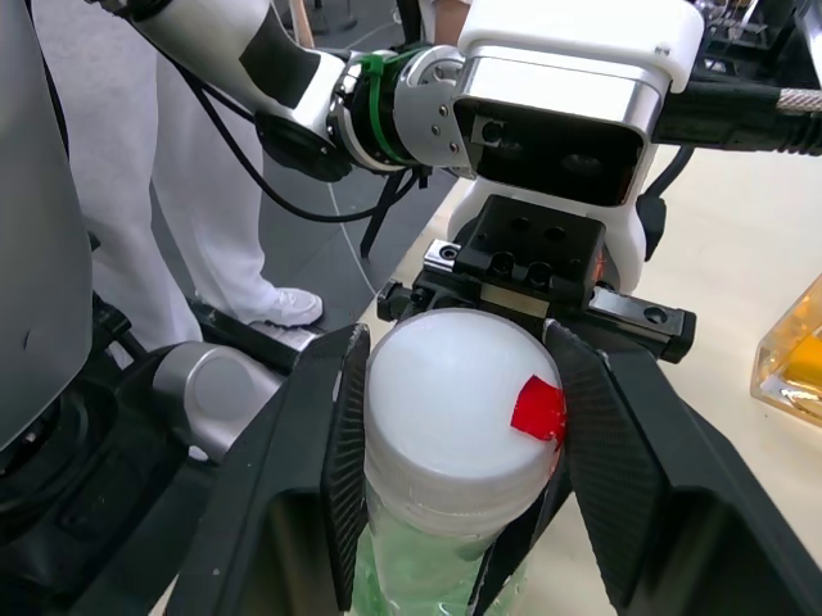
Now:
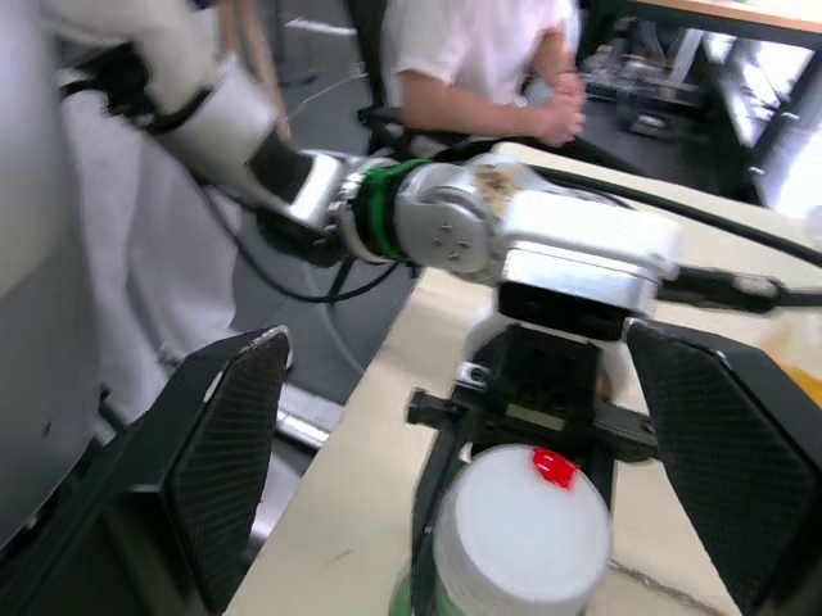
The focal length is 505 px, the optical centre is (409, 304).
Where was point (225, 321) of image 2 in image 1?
[255, 268]
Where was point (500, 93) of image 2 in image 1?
hidden
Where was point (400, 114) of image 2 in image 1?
hidden
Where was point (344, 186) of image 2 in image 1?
[343, 82]
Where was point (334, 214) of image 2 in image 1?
[332, 114]
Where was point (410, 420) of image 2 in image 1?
[381, 315]
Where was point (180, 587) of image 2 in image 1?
on the gripper
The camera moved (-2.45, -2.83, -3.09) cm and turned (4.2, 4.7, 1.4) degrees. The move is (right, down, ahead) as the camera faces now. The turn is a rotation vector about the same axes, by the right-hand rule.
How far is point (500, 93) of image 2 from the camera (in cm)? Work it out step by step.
In image 1: hidden, so can't triangulate
Estimated depth ~ 104.8 cm
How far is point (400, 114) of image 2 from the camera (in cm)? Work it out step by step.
In image 1: hidden, so can't triangulate
Estimated depth ~ 95.5 cm
